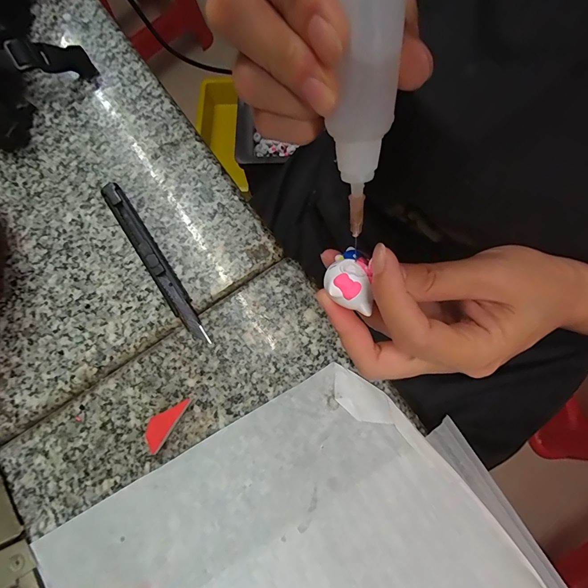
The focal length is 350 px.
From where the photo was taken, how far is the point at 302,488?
0.212m

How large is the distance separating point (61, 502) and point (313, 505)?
0.522 ft

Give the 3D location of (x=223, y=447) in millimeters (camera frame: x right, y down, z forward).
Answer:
(-45, 98, 222)

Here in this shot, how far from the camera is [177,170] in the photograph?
29.0 cm

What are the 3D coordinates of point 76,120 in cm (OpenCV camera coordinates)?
(-19.4, -15.5, 31.0)

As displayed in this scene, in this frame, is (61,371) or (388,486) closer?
(388,486)

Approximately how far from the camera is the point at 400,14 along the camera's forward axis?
0.096 metres

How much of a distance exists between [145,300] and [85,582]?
0.174m

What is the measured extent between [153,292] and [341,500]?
18.9 cm

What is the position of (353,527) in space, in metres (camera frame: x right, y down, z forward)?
(0.035, 0.137, 0.205)

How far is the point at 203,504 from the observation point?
0.703 feet

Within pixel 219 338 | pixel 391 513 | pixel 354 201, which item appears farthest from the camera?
pixel 219 338

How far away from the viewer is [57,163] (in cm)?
29.9

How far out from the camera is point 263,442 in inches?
8.75

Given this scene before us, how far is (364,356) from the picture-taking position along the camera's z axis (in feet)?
0.534

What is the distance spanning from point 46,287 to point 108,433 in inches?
4.86

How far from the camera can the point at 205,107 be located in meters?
1.190

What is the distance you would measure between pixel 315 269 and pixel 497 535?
0.229m

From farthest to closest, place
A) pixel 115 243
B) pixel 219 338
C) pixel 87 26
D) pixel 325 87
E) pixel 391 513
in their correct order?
pixel 87 26
pixel 115 243
pixel 219 338
pixel 391 513
pixel 325 87

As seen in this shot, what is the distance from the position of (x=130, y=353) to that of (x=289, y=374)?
11.6 cm

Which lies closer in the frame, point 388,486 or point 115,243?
point 388,486

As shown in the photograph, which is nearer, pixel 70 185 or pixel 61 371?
pixel 61 371

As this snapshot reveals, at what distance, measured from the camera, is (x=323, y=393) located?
0.229 metres
